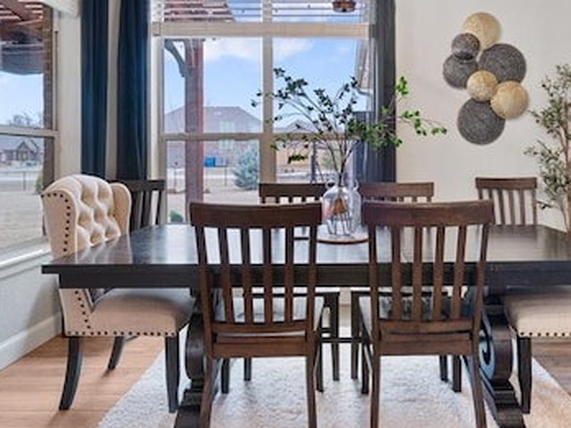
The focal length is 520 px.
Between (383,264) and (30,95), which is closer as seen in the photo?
(383,264)

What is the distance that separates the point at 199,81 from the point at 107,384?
2.35m

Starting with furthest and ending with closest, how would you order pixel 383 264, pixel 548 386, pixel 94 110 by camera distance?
pixel 94 110
pixel 548 386
pixel 383 264

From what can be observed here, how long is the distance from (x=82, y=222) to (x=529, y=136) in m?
3.13

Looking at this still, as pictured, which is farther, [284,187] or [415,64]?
[415,64]

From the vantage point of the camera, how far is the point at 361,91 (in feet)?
12.8

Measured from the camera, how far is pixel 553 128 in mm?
3673

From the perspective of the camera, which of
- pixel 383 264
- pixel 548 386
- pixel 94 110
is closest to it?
pixel 383 264

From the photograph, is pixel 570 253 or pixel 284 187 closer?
pixel 570 253

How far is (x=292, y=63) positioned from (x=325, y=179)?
0.95 meters

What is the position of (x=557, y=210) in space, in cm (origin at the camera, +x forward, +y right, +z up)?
(382, 211, 2)

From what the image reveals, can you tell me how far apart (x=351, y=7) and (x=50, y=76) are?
2296mm

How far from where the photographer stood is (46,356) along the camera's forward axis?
3.28 meters

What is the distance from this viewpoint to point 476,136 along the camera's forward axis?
12.6 ft

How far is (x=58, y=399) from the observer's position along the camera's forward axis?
2.70 m

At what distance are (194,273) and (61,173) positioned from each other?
2.17 m

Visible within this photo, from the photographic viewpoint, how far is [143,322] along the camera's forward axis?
2.31 meters

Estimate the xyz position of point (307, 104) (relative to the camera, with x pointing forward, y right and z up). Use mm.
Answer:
(3933, 179, 842)

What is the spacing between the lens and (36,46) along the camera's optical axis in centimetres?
349

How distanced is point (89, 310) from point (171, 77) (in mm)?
2387

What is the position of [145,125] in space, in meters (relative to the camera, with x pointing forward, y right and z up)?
(3.96, -1.01, 0.66)

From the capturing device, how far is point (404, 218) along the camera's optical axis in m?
1.72

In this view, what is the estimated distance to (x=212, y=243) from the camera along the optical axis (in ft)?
7.87
